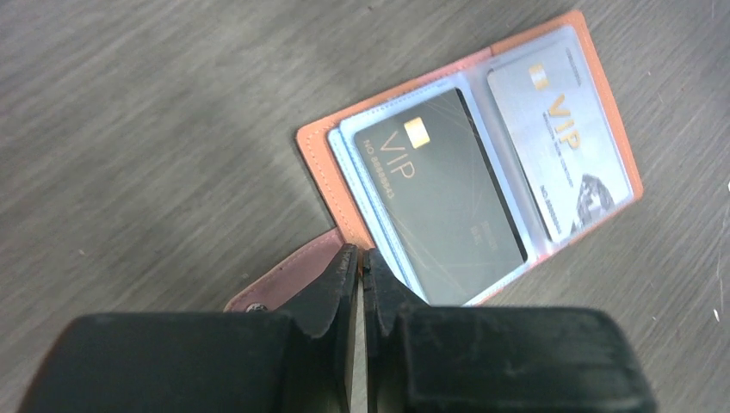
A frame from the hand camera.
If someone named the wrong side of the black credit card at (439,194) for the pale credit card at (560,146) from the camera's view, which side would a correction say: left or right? right
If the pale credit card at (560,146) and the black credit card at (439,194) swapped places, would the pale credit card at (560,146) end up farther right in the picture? no
